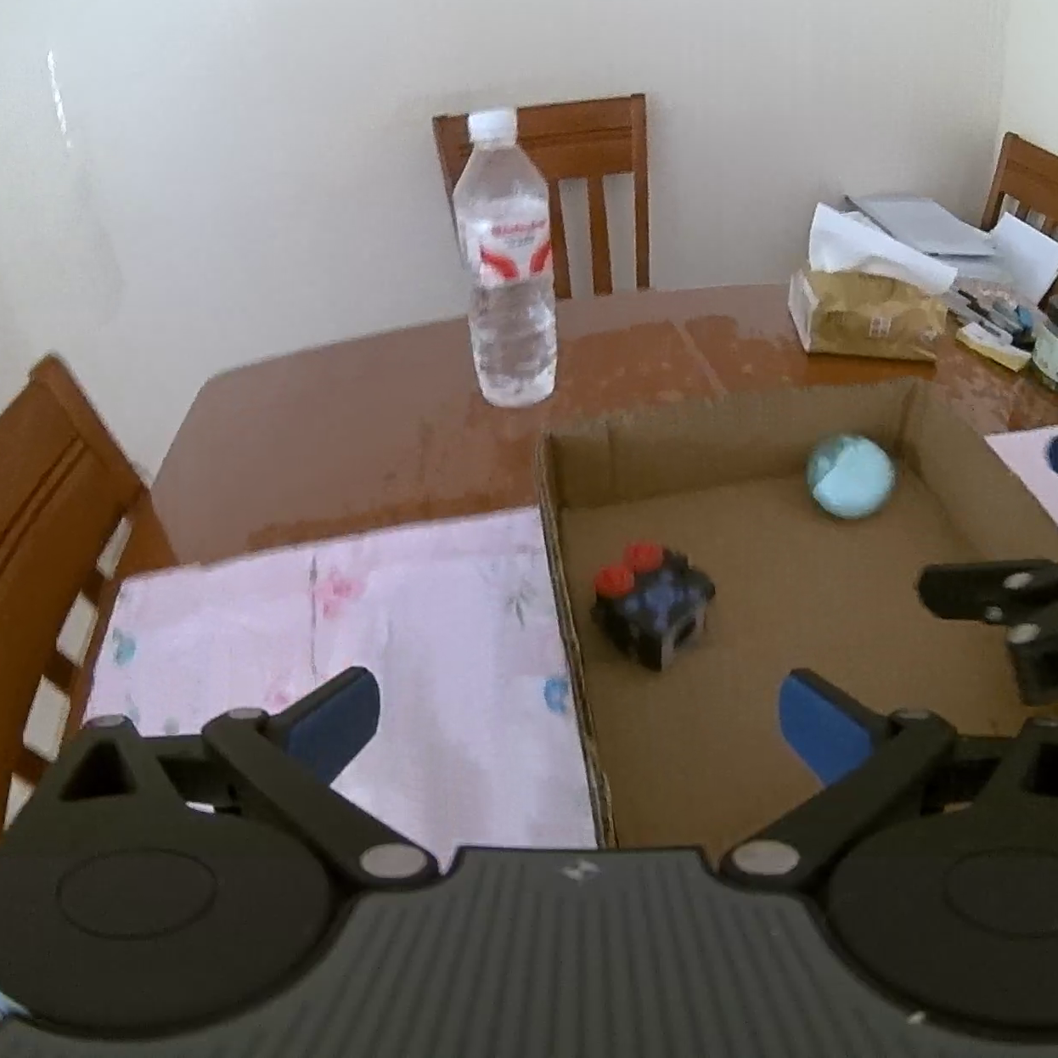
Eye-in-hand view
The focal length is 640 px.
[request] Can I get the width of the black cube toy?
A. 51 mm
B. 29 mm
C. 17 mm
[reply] A.
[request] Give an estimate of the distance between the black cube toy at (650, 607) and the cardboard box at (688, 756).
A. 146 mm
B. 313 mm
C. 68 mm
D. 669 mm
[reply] C.
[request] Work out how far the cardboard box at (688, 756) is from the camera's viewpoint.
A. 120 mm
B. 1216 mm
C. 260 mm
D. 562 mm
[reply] C.
